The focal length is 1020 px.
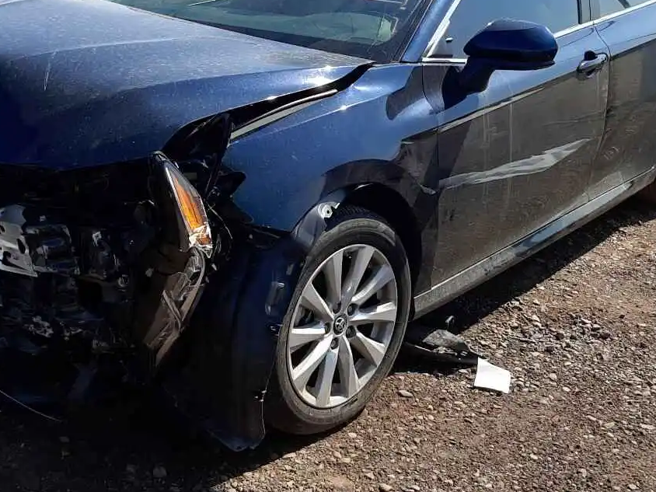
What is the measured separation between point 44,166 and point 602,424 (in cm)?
223

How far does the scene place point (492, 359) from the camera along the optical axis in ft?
14.0

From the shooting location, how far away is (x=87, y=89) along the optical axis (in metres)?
2.97

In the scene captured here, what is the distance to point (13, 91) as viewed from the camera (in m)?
2.99

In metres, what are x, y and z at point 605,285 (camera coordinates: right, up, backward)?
(1.33, -0.19, -5.07)

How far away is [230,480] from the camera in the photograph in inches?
131

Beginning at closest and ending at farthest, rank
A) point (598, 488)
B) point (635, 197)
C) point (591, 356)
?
1. point (598, 488)
2. point (591, 356)
3. point (635, 197)

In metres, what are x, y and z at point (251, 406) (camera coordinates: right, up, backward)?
(-0.24, -0.50, -3.17)

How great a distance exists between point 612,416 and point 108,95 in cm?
221

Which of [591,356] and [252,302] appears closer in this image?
[252,302]

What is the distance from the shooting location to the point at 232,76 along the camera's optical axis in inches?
122

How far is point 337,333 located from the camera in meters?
3.49

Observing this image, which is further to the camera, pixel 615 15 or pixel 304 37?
pixel 615 15

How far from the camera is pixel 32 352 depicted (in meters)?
3.24

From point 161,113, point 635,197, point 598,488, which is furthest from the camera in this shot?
point 635,197

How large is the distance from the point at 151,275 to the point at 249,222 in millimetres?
350

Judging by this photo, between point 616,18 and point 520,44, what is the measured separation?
57.2 inches

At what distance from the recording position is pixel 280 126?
126 inches

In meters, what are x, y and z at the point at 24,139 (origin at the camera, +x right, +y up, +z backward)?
(-0.87, 0.31, -2.89)

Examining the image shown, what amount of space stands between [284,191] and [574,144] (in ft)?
6.08

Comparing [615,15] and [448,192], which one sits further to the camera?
[615,15]

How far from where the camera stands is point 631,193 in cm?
544

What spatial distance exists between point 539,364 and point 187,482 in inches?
64.9
